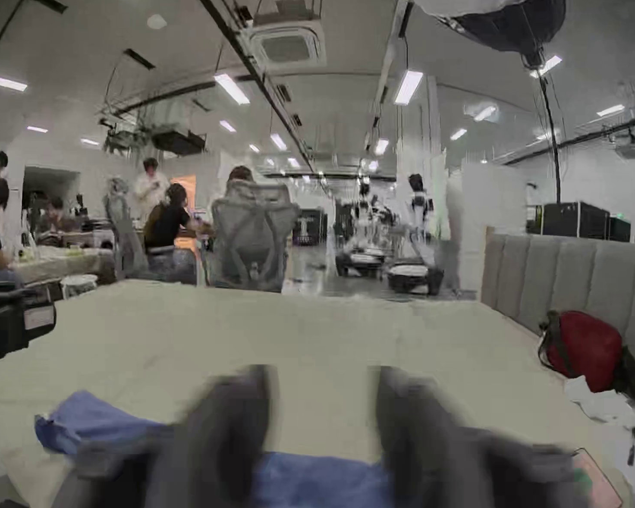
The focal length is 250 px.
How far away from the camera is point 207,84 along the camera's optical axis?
152.02 inches

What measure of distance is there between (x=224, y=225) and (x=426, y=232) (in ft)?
8.366

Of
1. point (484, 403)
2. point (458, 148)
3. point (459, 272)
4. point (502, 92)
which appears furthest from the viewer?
point (458, 148)

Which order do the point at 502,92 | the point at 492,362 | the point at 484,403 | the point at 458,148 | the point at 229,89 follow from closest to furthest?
the point at 484,403 < the point at 492,362 < the point at 229,89 < the point at 502,92 < the point at 458,148

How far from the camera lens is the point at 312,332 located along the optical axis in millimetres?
740

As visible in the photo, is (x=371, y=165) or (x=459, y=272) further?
(x=371, y=165)

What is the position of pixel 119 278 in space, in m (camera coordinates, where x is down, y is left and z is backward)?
(0.168, 1.473, -1.435)

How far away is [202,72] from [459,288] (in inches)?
294.69

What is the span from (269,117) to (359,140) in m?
3.057

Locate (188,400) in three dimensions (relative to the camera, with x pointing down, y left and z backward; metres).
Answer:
(0.274, 0.247, -0.370)

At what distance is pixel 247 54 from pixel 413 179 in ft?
11.237

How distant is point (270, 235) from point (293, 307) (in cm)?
58.0

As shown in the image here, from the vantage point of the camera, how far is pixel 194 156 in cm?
675.4

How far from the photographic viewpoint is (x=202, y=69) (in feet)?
15.680

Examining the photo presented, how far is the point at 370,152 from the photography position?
24.957ft

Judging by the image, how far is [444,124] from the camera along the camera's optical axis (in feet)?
19.979

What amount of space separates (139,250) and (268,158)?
23.445 feet

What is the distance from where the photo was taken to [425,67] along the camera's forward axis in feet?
15.261

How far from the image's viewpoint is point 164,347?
549mm

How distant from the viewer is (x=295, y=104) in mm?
7079

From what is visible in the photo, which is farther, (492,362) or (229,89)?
(229,89)

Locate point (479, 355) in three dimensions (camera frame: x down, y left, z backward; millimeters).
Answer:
(278, -444, -542)

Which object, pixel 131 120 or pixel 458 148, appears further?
pixel 458 148
